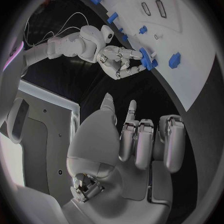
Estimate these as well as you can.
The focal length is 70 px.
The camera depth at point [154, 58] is 0.5 feet.
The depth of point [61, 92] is 4.5 feet.
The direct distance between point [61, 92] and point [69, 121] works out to 2.0 feet.
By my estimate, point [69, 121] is 4.7 feet from the camera.
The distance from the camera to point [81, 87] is 4.4 feet.
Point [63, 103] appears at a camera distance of 4.9 feet.
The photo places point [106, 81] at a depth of 3.1 feet.
